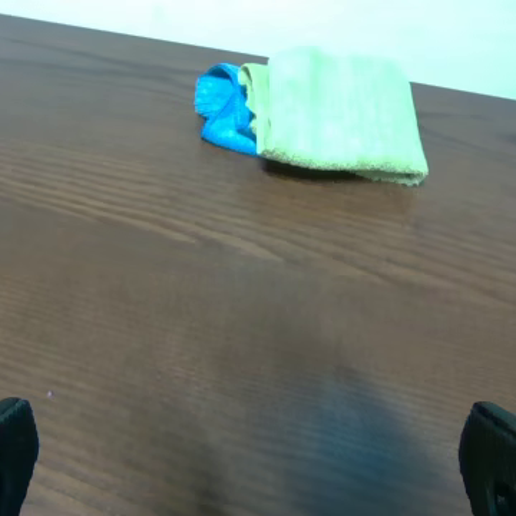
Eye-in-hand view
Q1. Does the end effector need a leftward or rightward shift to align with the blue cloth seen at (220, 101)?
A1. Left, I think.

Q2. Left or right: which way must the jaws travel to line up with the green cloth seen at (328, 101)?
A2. The green cloth seen at (328, 101)? right.

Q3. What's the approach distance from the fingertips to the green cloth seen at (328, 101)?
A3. Roughly 33.6 cm.

